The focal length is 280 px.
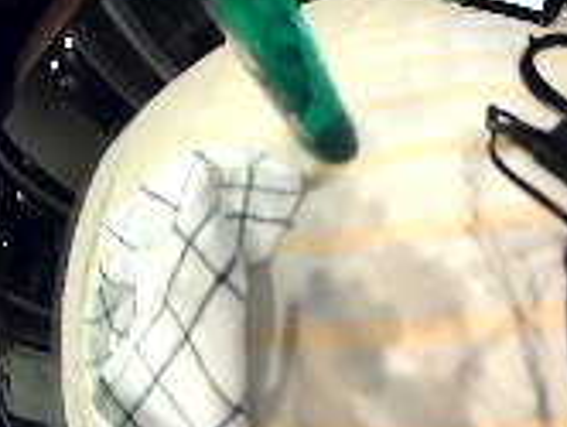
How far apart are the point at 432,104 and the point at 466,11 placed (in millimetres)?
204

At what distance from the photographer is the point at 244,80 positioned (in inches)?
15.32

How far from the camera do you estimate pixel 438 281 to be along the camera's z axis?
0.136 meters

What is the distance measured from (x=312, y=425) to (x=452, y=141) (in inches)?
8.51

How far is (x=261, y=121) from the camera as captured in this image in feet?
0.992

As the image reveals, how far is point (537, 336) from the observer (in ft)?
0.302

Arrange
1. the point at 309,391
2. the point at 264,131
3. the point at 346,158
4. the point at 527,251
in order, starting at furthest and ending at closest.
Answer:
the point at 264,131
the point at 346,158
the point at 309,391
the point at 527,251

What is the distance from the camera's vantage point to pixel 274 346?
0.176 metres

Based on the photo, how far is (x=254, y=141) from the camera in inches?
11.38

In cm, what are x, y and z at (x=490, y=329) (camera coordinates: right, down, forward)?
(10.5, 6.2, 10.9)

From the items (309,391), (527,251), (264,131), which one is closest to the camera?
(527,251)

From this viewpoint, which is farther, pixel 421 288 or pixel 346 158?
pixel 346 158

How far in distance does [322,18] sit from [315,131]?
333 mm

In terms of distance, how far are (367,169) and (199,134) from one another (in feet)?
0.839

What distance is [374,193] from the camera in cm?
18.6

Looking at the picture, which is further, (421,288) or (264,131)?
(264,131)

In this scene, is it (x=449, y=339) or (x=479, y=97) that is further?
(x=479, y=97)

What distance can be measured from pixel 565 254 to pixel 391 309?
11.3 cm

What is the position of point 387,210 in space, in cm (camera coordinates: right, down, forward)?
(6.7, -0.3, 17.4)

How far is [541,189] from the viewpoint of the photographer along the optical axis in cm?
12.3

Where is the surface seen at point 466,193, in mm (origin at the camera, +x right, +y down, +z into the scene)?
(113, -16, 150)

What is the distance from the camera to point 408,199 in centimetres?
17.0

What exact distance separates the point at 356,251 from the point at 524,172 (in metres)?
0.126
